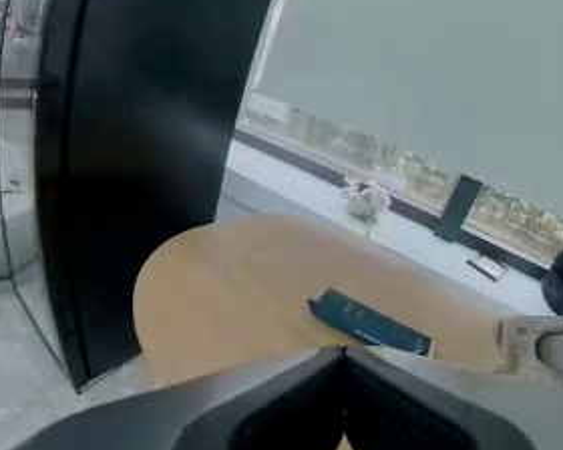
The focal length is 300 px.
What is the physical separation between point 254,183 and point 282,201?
0.11 metres

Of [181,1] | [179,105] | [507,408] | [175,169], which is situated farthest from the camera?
[175,169]

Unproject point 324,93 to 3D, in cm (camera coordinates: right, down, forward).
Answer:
(13.4, -44.0, 94.9)

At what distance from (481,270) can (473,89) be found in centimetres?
54.7

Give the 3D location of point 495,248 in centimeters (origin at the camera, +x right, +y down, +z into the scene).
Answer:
(71.9, 9.1, 87.3)

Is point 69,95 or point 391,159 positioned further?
point 391,159

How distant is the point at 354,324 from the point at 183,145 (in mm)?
430

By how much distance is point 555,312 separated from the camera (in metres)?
0.64

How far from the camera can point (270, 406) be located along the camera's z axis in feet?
0.25

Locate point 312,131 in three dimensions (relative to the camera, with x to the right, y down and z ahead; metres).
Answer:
(0.118, -0.375, 1.177)

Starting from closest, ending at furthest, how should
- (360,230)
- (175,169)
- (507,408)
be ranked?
(507,408)
(175,169)
(360,230)

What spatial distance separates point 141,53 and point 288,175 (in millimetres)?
714

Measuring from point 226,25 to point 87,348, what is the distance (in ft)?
2.22

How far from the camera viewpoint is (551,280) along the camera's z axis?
27.43 inches

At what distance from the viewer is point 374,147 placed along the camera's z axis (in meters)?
1.08

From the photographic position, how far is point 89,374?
609 mm

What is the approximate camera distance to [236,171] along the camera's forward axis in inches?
38.19

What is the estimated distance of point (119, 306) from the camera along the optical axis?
606mm

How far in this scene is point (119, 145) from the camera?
1.473 feet

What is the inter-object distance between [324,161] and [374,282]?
0.75 metres

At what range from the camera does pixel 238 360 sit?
1.026 ft

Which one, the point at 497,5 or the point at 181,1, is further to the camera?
the point at 497,5

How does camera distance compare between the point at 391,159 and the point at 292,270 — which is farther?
the point at 391,159
